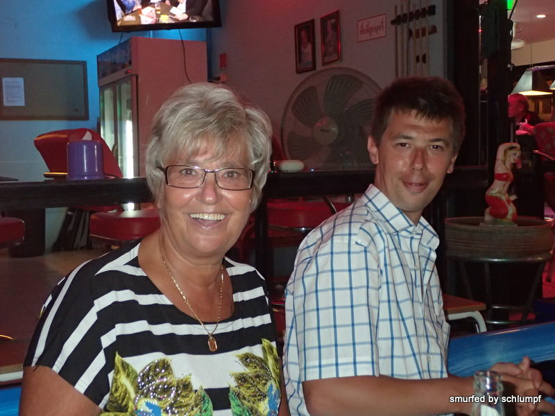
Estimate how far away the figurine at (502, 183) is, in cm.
268.0
